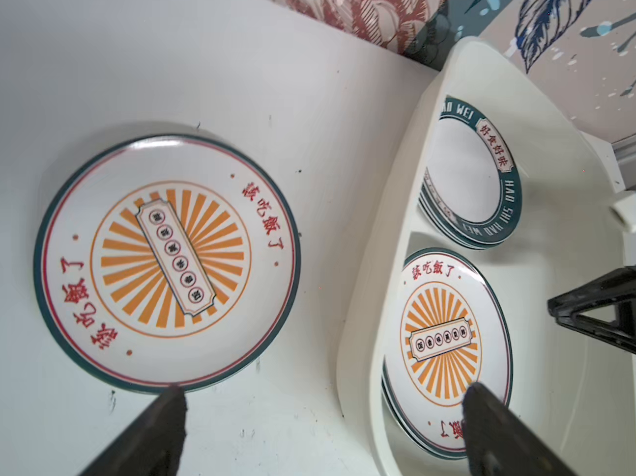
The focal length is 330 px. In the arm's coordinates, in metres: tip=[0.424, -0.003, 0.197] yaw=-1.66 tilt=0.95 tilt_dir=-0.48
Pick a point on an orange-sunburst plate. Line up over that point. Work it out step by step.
Orange-sunburst plate: at (168, 261)
Spot straight below the gripper: (205, 373)
Error right in the picture: about -0.034 m
Error up in the picture: about 0.073 m
Picture right, in the arm's axes = (cos(yaw), sin(yaw)) = (cos(-1.66), sin(-1.66)) = (-0.089, -0.996)
Picture up, in the arm's axes = (-sin(yaw), cos(yaw)) = (0.996, -0.089)
Move = error right * picture right + error up * picture up = -0.034 * (-0.089, -0.996) + 0.073 * (0.996, -0.089) = (0.076, 0.027) m
Goal = tip + move = (0.424, -0.003) + (0.076, 0.027) = (0.500, 0.024) m
Distance to move = sqrt(0.076^2 + 0.027^2) = 0.081 m
Lined up already (within 0.02 m)? 0.081 >= 0.02, so no
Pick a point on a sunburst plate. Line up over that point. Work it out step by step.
Sunburst plate: at (447, 340)
Spot straight below the gripper: (205, 373)
Error right in the picture: about 0.242 m
Error up in the picture: about 0.023 m
Picture right, in the arm's axes = (cos(yaw), sin(yaw)) = (cos(-1.66), sin(-1.66)) = (-0.089, -0.996)
Picture up, in the arm's axes = (-sin(yaw), cos(yaw)) = (0.996, -0.089)
Move = error right * picture right + error up * picture up = 0.242 * (-0.089, -0.996) + 0.023 * (0.996, -0.089) = (0.001, -0.243) m
Goal = tip + move = (0.424, -0.003) + (0.001, -0.243) = (0.425, -0.246) m
Distance to move = sqrt(0.001^2 + (-0.243)^2) = 0.243 m
Lined up already (within 0.02 m)? 0.243 >= 0.02, so no
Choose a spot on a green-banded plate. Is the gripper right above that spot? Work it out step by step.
Green-banded plate: at (465, 177)
Spot straight below the gripper: (205, 373)
Error right in the picture: about 0.292 m
Error up in the picture: about 0.204 m
Picture right, in the arm's axes = (cos(yaw), sin(yaw)) = (cos(-1.66), sin(-1.66)) = (-0.089, -0.996)
Picture up, in the arm's axes = (-sin(yaw), cos(yaw)) = (0.996, -0.089)
Move = error right * picture right + error up * picture up = 0.292 * (-0.089, -0.996) + 0.204 * (0.996, -0.089) = (0.177, -0.309) m
Goal = tip + move = (0.424, -0.003) + (0.177, -0.309) = (0.601, -0.312) m
Distance to move = sqrt(0.177^2 + (-0.309)^2) = 0.356 m
Lined up (within 0.02 m)? 0.356 >= 0.02, so no
